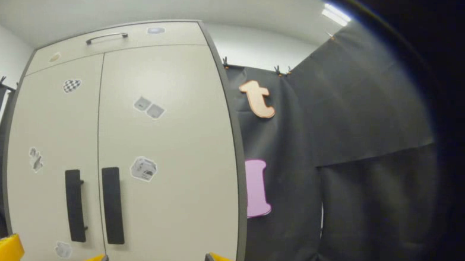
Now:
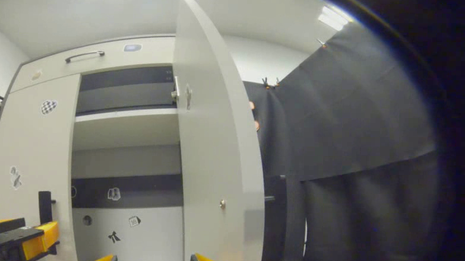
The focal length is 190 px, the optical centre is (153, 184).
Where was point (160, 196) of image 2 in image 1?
hidden
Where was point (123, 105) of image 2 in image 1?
hidden
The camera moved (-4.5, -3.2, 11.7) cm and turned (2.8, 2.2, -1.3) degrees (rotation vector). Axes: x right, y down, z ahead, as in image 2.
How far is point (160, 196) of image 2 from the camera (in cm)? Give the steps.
Match in image 1: hidden, so can't triangulate
Estimated depth ≈ 67.0 cm
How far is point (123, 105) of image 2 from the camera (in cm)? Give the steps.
Match in image 1: hidden, so can't triangulate
Estimated depth ≈ 62.8 cm
